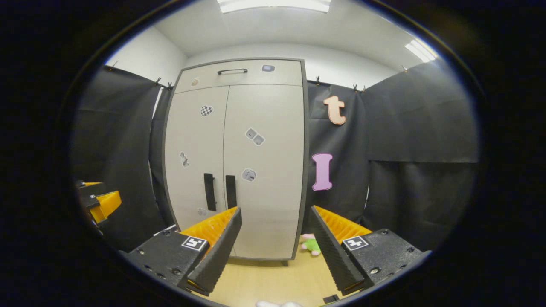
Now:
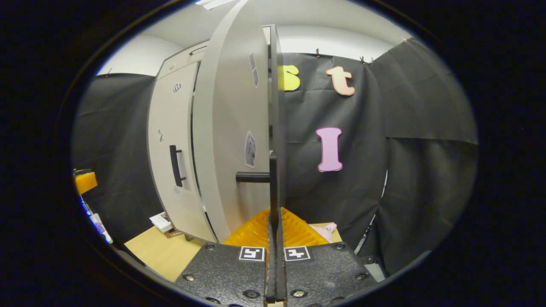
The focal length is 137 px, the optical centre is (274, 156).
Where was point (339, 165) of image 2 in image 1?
[330, 185]
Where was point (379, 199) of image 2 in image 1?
[362, 210]
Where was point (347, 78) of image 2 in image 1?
[340, 108]
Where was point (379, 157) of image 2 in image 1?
[362, 176]
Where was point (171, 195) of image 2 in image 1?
[191, 216]
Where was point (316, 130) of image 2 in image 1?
[312, 156]
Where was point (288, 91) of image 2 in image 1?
hidden
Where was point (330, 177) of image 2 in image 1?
[321, 194]
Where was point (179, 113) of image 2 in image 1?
[211, 140]
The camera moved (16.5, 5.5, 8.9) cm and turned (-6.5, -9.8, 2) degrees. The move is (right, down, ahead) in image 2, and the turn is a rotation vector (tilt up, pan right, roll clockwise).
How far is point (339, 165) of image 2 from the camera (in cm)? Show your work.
Match in image 1: (330, 185)
Lens distortion: too large to triangulate
Depth by eye ≈ 79.1 cm
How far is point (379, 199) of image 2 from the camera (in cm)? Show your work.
Match in image 1: (362, 210)
Lens distortion: too large to triangulate
Depth by eye ≈ 79.8 cm
